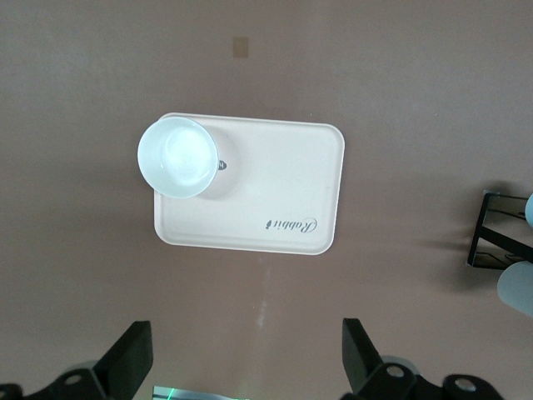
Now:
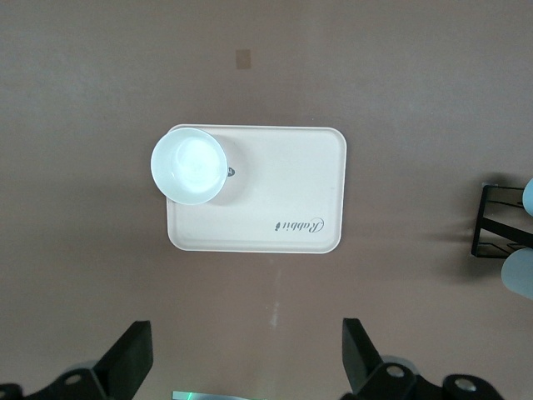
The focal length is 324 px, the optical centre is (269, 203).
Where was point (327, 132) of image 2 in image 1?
[325, 129]
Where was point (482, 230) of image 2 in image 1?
[480, 239]
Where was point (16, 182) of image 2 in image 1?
out of view
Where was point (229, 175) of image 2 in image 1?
[220, 168]
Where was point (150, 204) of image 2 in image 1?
[137, 195]
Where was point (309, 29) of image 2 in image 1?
[311, 19]
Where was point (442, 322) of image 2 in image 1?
[433, 330]
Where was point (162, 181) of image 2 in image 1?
[150, 172]
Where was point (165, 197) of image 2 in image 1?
[152, 188]
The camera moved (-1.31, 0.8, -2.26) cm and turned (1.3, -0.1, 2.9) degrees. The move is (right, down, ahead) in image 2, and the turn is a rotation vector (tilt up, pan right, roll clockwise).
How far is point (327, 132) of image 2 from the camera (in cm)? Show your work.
Match in image 1: (325, 129)
Lens distortion: small
Corrected for the turn = (325, 129) rotated by (-1.3, 0.1, -2.9) degrees = (322, 134)
Disparity in x = 322 - 327 = -5 px, too small to triangulate
Estimated depth ≈ 54.4 cm
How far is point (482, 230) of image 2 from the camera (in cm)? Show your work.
Match in image 1: (480, 239)
Lens distortion: small
Corrected for the turn = (480, 239) rotated by (-1.3, 0.1, -2.9) degrees = (483, 236)
Disparity in y = 236 - 230 = 6 px, too small to triangulate
Estimated depth ≈ 57.2 cm
